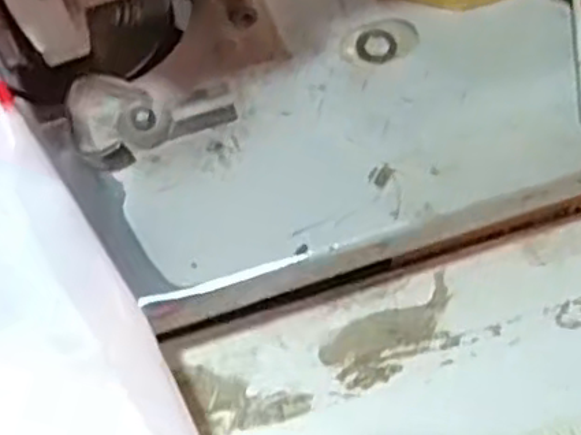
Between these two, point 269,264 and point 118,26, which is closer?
point 269,264

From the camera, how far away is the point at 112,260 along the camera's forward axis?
0.271 meters

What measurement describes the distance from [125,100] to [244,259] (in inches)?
2.76

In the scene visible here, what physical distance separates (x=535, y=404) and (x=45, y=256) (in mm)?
171

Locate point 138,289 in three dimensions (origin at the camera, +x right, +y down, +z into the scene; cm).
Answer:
(-4.7, 2.2, 26.8)

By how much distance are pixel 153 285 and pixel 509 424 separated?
130 millimetres

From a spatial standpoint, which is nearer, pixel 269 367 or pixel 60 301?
pixel 60 301

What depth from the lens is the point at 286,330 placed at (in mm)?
311

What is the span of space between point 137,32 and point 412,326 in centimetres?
14.5

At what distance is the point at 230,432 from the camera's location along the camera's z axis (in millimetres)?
296

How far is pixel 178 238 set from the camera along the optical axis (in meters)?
0.274

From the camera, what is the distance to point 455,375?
29.9cm

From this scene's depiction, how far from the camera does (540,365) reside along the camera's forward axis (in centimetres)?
29.8

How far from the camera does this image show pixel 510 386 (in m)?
0.296

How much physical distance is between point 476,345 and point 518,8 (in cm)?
12.0

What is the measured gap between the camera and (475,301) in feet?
1.023

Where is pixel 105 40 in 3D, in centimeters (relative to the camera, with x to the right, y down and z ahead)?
(-6.5, -6.2, 31.5)

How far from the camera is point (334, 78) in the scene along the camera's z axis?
0.295 metres

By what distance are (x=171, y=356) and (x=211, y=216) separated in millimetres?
63

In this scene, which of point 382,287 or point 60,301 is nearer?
point 60,301

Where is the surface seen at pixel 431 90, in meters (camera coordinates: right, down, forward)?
(0.048, -0.042, 0.290)
